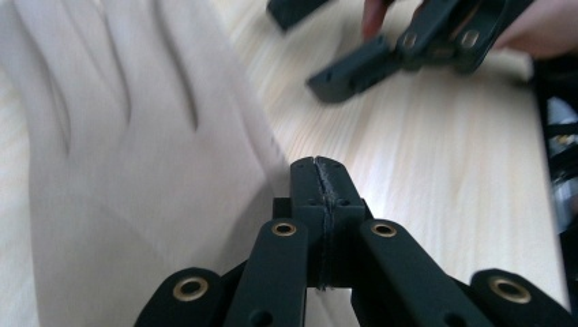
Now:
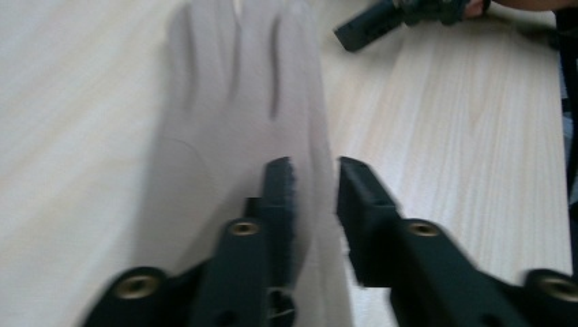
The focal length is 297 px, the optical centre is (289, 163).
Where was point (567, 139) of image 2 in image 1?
[555, 210]
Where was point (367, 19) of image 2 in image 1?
moved
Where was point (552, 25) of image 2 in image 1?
[524, 73]
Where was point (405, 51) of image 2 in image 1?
[376, 100]
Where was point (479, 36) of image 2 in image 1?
[456, 84]
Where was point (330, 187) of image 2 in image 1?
hidden
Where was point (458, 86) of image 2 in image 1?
[436, 144]
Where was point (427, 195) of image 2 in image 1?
hidden
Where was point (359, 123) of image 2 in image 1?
hidden
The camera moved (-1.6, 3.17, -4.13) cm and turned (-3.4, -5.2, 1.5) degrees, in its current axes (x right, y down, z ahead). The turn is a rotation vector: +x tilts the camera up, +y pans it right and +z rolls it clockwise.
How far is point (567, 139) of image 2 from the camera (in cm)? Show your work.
Match in image 1: (555, 210)
Lens distortion: small
Without the rotation = (555, 210) rotated by (3.4, 5.2, -1.5) degrees = (607, 188)
Parallax in y = 188 - 139 = 49 px
Pixels from centre = 188 - 163 = 25 px
Depth = (focal length * move down - pixels from centre * move ahead) / parallax = (297 * 3.17 - 25 * (-4.13)) / 49 = (941.49 - (-103.25)) / 49 = 1044.74 / 49 = 21.3 cm
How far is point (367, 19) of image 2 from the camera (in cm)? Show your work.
Match in image 1: it moved, so can't triangulate
Estimated depth ~ 19.1 cm
